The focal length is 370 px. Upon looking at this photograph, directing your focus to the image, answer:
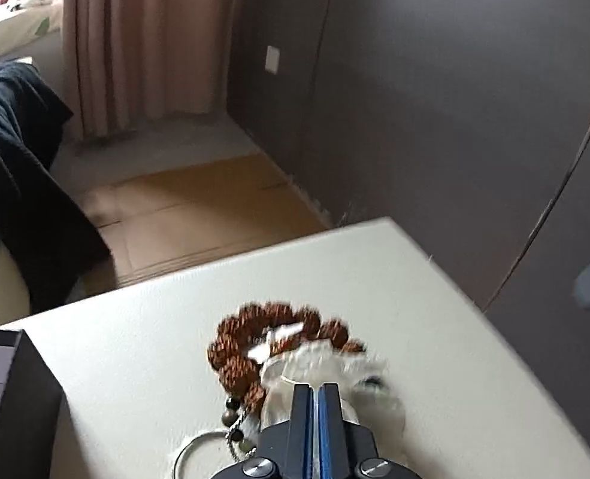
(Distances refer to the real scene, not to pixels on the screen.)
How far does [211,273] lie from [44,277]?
61.5 centimetres

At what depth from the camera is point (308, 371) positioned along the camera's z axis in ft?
0.483

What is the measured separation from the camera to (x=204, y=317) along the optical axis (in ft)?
0.764

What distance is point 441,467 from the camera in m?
0.166

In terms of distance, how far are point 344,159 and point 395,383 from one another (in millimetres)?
807

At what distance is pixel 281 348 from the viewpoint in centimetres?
18.4

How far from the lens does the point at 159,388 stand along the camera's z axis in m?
0.189

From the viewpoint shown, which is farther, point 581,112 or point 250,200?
point 250,200

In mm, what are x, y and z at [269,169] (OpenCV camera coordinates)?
(-89, -248, 1282)

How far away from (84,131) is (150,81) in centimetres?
32.9

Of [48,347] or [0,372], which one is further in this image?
[48,347]

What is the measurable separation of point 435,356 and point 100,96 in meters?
1.445

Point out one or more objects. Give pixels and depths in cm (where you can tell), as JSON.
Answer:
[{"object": "white table", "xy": [460, 362], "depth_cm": 22.3}, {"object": "brown bead bracelet", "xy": [245, 338]}, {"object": "dark wall panel", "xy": [460, 63], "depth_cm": 57.4}, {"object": "metal ring", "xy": [190, 454]}, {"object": "sheer white pouch", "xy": [309, 365], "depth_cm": 14.9}]

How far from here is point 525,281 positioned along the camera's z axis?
54.5 cm

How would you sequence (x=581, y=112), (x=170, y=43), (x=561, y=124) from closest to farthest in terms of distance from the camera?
(x=581, y=112)
(x=561, y=124)
(x=170, y=43)

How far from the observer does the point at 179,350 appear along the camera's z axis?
0.692 ft

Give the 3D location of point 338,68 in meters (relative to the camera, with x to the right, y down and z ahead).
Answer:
(0.107, -0.452, 0.887)

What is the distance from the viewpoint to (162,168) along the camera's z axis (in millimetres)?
1229
